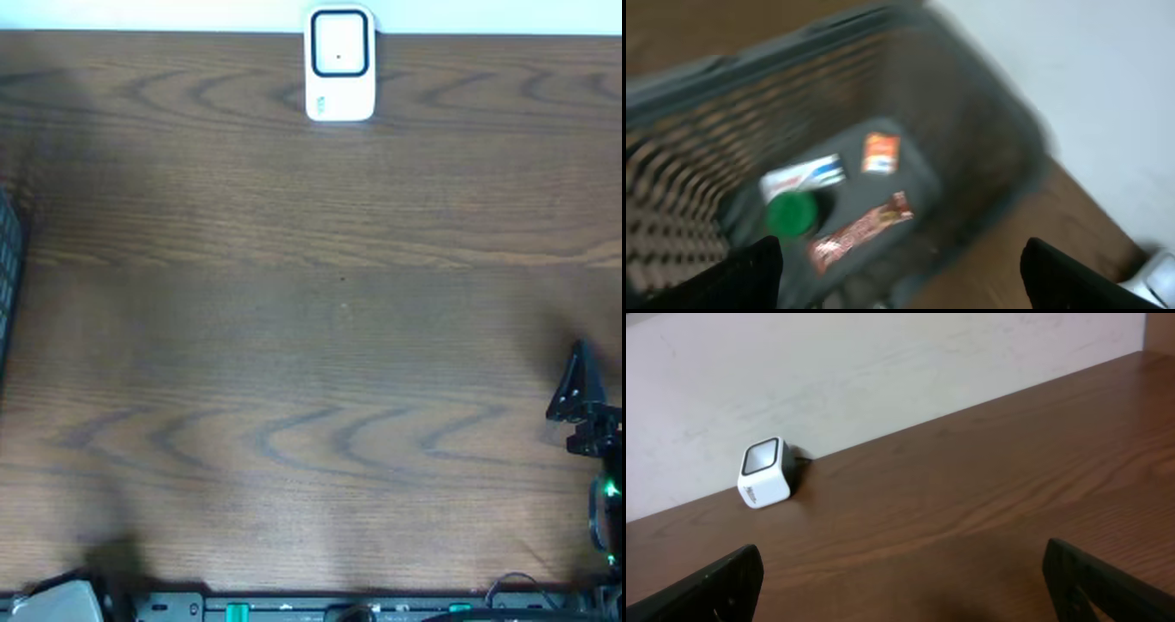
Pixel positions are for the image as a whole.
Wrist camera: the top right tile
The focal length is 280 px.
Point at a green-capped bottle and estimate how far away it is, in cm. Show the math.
Pixel: (791, 214)
Endpoints: (767, 214), (817, 214)
Span in the image = 817 - 767 = 50 px
Physical span: about 6.8 cm
Distance from the camera = focal length * physical span / span in the image = 280 * 6.8 / 50 = 38.1 cm
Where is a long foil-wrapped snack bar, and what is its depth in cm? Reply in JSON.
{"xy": [859, 229], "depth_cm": 47.7}
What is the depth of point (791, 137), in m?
0.44
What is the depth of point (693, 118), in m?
0.30
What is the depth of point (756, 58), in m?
0.30
